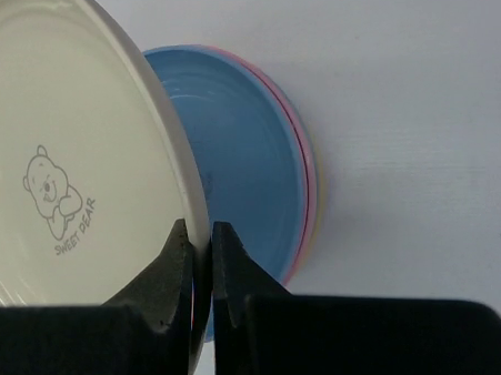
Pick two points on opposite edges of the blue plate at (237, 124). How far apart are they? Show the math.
Actual span ≈ 14.6 cm
Opposite edges: (201, 48), (289, 268)
Span in the image = √((289 - 201)² + (268 - 48)²) = 237 px
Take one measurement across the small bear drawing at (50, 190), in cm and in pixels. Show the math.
Actual span ≈ 3.3 cm
Opposite edges: (32, 159), (69, 221)
Span in the image = √((69 - 32)² + (221 - 159)²) = 72 px
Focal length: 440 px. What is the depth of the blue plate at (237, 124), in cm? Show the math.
Distance from the camera = focal length · actual span / span in the image = 440 · 14.6 / 237 = 27.1 cm
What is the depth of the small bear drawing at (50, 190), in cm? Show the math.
Distance from the camera = focal length · actual span / span in the image = 440 · 3.3 / 72 = 20.2 cm
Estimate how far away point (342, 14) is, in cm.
33.7
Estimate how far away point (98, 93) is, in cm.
16.1
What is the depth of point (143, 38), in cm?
40.1
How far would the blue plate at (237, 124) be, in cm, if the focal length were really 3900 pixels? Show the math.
Distance from the camera = focal length · actual span / span in the image = 3900 · 14.6 / 237 = 240.3 cm
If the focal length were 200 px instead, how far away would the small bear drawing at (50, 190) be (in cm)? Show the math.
Distance from the camera = focal length · actual span / span in the image = 200 · 3.3 / 72 = 9.2 cm
